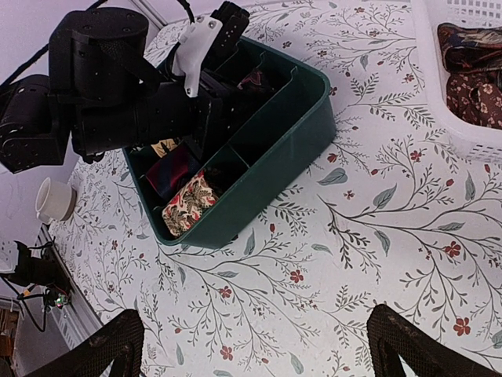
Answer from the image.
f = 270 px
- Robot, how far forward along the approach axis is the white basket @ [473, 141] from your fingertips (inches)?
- Something like 3.0 in.
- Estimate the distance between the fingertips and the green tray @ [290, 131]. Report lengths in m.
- My estimate: 0.177 m.
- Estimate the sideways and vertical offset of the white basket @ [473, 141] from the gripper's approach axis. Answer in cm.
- It's 15.1 cm right and 5.6 cm up.
